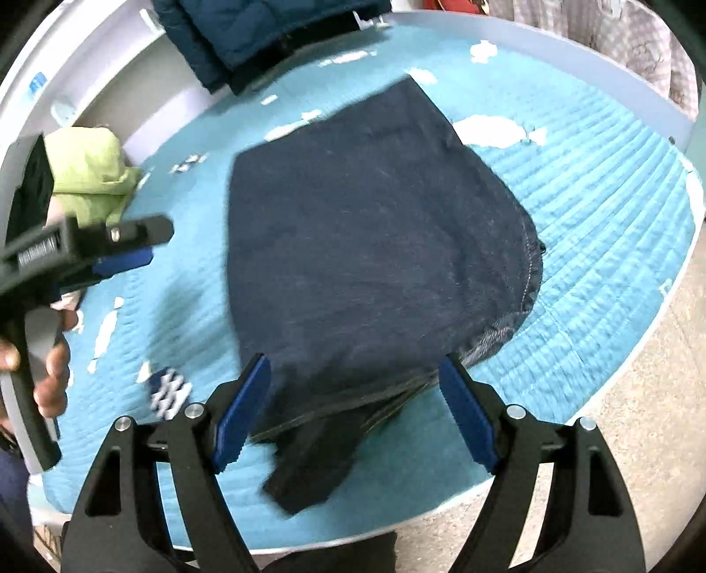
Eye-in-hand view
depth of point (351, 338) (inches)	6.4
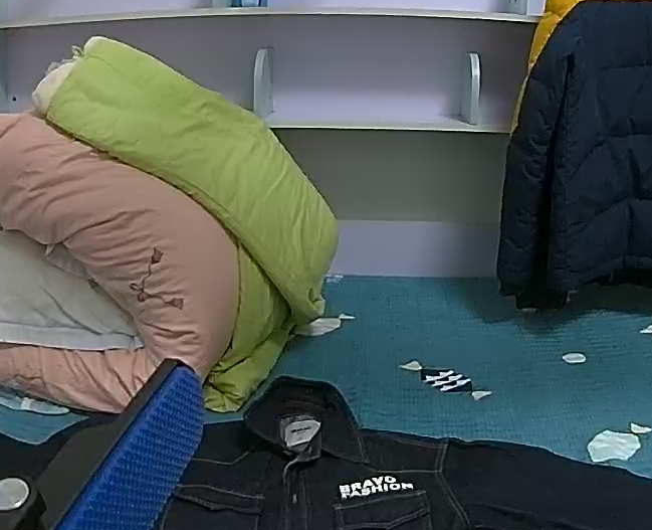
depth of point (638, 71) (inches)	36.6
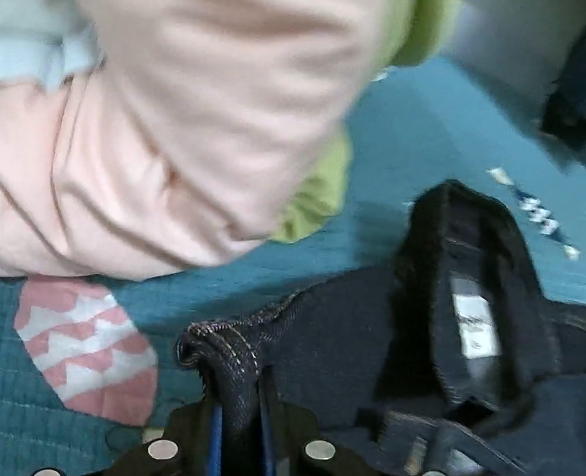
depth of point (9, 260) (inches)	6.4
